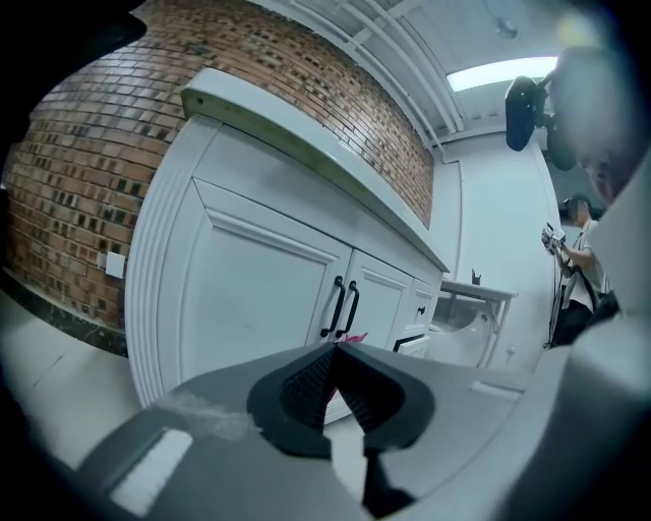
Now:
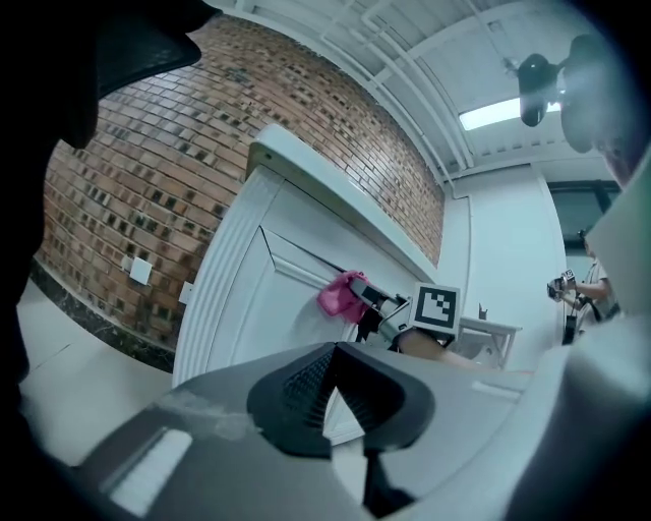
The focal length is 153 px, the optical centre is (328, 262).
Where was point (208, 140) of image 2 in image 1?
[168, 118]
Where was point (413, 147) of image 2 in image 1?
[398, 108]
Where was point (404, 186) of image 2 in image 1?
[389, 148]
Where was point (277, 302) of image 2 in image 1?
[220, 265]
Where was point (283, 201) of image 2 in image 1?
[220, 147]
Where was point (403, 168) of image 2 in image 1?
[387, 129]
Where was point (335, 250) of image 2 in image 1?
[290, 199]
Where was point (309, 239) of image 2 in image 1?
[255, 187]
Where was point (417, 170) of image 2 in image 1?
[403, 132]
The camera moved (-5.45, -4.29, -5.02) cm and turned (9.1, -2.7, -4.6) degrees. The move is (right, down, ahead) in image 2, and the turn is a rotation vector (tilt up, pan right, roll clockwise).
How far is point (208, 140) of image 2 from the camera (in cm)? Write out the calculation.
In image 1: (168, 118)
Lens distortion: too large to triangulate
Estimated depth ≈ 47.7 cm
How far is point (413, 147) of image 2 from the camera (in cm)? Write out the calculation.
In image 1: (398, 108)
Lens distortion: too large to triangulate
Estimated depth ≈ 139.1 cm
